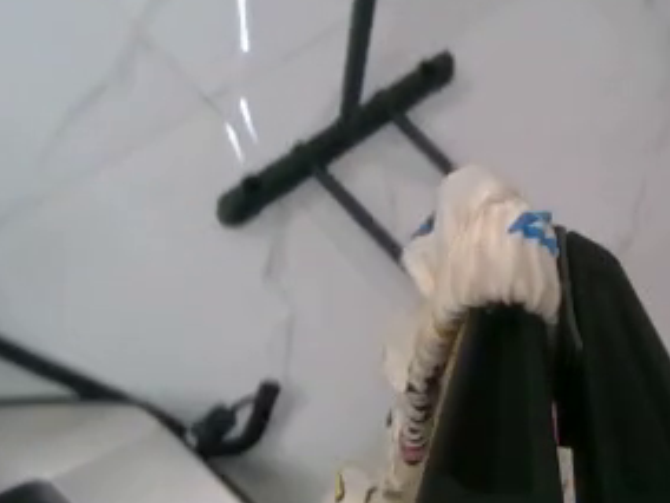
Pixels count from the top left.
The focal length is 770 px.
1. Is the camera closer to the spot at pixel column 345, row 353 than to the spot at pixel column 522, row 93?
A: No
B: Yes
B: Yes
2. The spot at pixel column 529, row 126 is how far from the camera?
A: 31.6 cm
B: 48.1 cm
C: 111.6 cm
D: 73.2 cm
C: 111.6 cm
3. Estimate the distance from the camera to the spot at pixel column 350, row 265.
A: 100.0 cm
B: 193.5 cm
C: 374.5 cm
A: 100.0 cm
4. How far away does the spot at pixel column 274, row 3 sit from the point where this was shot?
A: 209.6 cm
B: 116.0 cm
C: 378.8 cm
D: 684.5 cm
B: 116.0 cm
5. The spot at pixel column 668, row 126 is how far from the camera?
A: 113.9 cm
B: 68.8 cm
A: 113.9 cm
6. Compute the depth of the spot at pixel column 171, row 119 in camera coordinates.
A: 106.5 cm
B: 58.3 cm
A: 106.5 cm
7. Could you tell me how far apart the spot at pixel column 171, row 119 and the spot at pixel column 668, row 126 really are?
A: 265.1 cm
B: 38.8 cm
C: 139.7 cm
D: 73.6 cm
D: 73.6 cm
